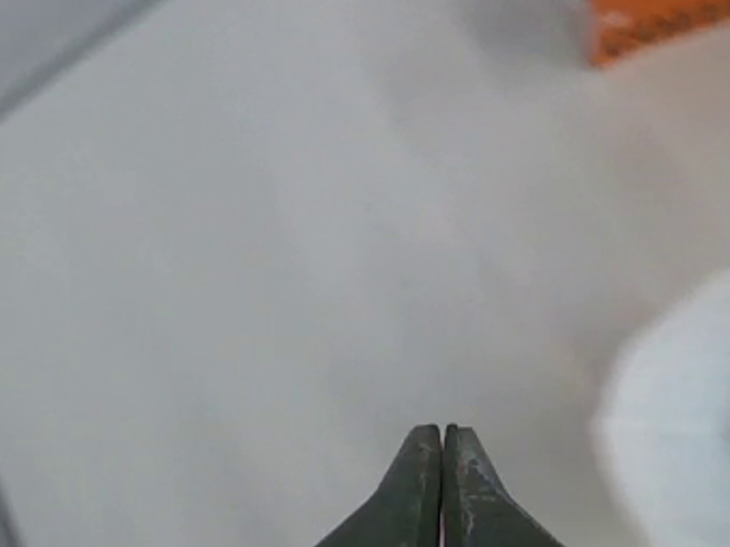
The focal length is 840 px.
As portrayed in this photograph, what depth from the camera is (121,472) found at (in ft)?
1.707

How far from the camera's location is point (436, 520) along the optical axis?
0.097 m

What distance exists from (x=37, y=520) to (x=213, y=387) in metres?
0.142

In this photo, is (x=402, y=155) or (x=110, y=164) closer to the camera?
(x=402, y=155)

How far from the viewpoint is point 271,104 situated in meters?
0.555

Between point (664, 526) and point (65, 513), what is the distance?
0.429 m

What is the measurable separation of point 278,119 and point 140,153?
0.099 metres

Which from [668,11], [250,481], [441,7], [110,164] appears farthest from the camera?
[110,164]

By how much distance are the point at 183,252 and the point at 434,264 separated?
0.544ft

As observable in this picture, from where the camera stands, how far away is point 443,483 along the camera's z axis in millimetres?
111

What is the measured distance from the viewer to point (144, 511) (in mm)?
507

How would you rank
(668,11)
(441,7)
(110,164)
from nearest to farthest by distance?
(668,11) < (441,7) < (110,164)

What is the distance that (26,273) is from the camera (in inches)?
22.96

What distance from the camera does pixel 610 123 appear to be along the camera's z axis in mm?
473

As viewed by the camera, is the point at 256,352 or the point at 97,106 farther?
the point at 97,106

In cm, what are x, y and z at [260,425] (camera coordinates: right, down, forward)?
(-6.1, 9.0, 49.7)

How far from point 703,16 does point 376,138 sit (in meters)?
0.198

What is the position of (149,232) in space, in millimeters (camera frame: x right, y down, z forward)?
(-137, -25, 560)

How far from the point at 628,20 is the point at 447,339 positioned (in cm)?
19.5

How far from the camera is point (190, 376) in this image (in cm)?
52.2

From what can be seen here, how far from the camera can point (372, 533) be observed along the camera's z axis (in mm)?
94

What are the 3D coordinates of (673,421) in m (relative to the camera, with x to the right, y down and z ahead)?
(0.086, 0.041, 0.225)
